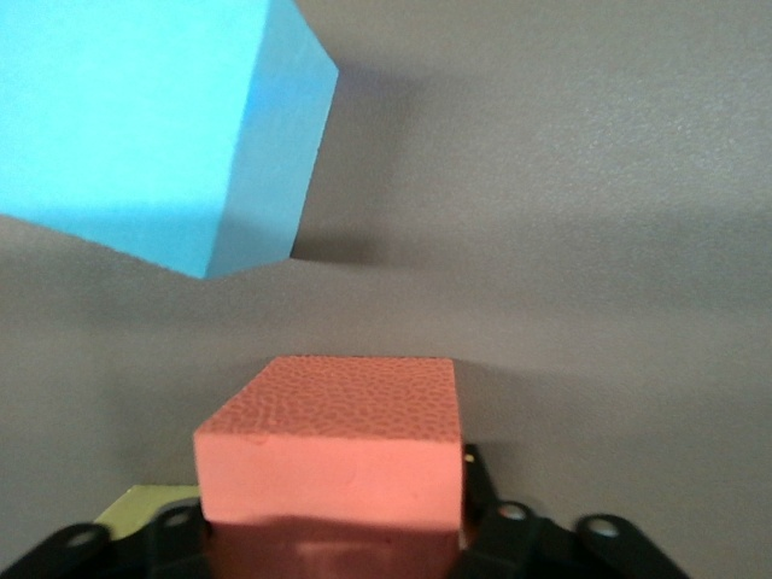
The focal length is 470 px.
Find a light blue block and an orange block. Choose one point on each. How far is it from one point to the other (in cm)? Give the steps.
Light blue block: at (162, 121), depth ≈ 9.1 cm
Orange block: at (328, 465), depth ≈ 10.1 cm
Gap across the image ≈ 7.8 cm
Depth gap = 10.1 − 9.1 = 1.0 cm
Straight-line distance = √(gap across the image² + depth gap²) = √(7.8² + 1.0²) = 7.9 cm
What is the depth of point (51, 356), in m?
0.17
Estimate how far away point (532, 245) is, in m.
0.15
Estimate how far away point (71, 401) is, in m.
0.17
